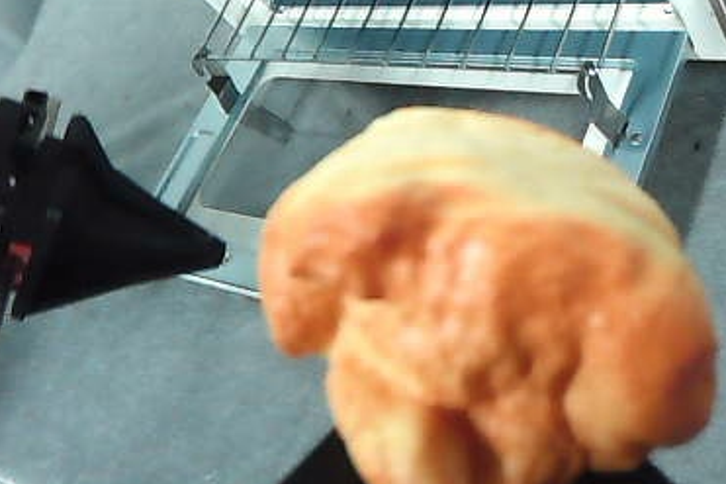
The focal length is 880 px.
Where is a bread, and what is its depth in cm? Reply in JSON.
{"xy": [484, 320], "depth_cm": 7.8}
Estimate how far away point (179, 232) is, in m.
0.397
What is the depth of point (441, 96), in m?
0.502
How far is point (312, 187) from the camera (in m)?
0.089
